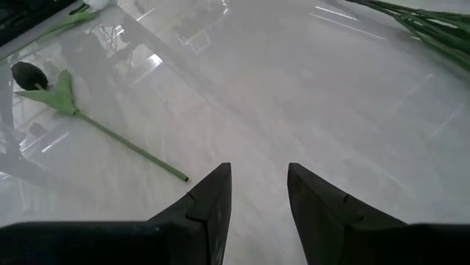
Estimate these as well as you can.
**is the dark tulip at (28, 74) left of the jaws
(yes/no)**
Yes

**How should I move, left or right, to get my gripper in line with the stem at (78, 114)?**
left

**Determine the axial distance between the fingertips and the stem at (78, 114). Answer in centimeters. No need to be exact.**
16

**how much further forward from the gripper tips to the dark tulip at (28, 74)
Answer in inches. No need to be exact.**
9

